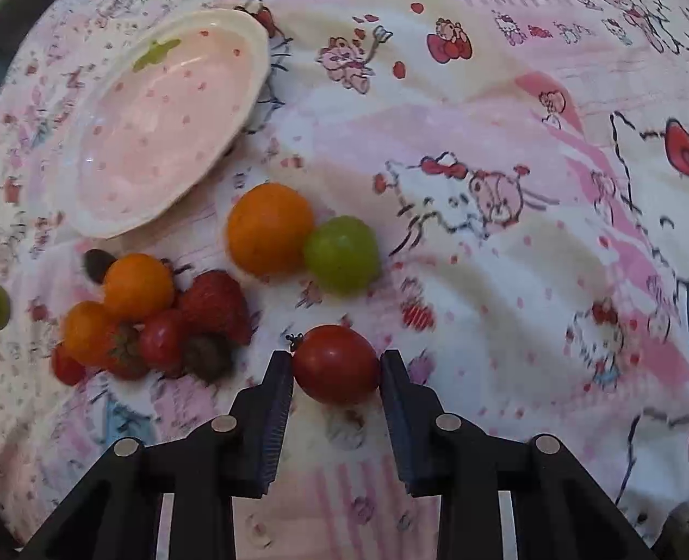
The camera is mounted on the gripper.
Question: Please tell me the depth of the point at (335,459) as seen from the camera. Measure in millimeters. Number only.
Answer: 124

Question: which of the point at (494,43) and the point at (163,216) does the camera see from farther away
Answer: point at (163,216)

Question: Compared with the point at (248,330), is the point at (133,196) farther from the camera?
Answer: yes

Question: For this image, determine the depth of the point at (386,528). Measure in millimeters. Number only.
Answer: 114

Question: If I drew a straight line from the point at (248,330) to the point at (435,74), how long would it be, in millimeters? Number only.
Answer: 162

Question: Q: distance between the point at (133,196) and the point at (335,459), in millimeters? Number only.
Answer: 211

